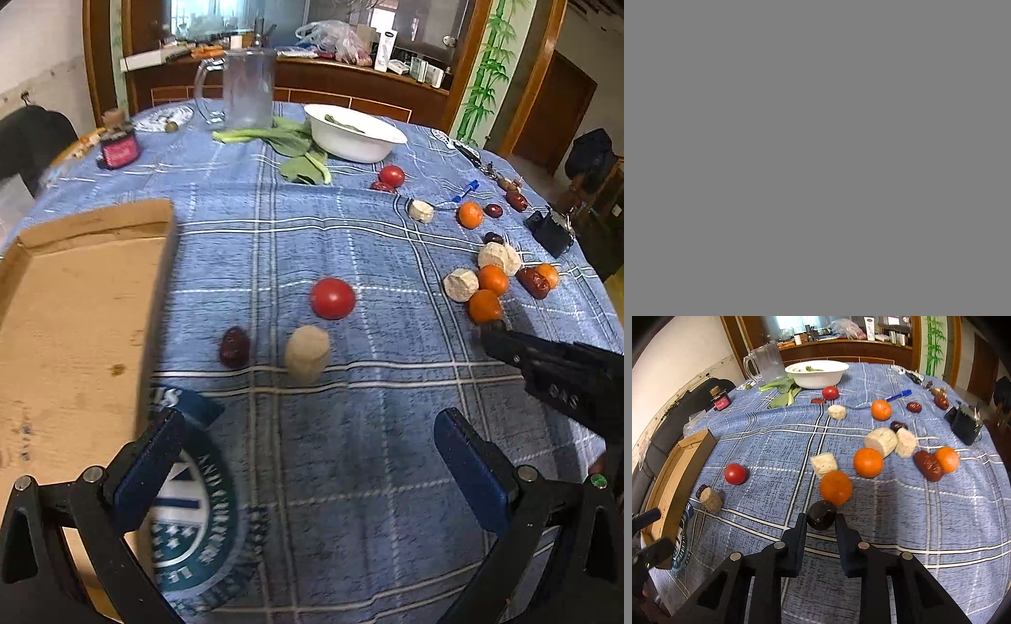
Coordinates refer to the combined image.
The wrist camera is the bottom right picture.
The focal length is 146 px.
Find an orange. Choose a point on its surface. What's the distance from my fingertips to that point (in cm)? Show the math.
Where the fingertips would meet: at (820, 519), depth ≈ 12.9 cm
Orange: at (836, 488), depth ≈ 12.9 cm
Forward = object depth − fingertip depth = 12.9 − 12.9 = 0.0 cm
Right of the fingertips ≈ 1.4 cm
Down from the fingertips ≈ -2.9 cm
Straight-line distance = √(forward² + right² + down²) = √(0.0² + 1.4² + (-2.9)²) = 3.2 cm
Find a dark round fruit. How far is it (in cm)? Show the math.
Location: (822, 515)
Edges: (813, 528), (828, 501)
Span in the image = √((828 − 813)² + (528 − 501)²) = 31 px
Physical span ≈ 2.6 cm
Distance from the camera = focal length × physical span ÷ span in the image = 146 × 2.6 ÷ 31 = 12.2 cm
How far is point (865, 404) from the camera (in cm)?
22.3
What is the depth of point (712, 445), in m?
0.25
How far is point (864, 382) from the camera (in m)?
0.29
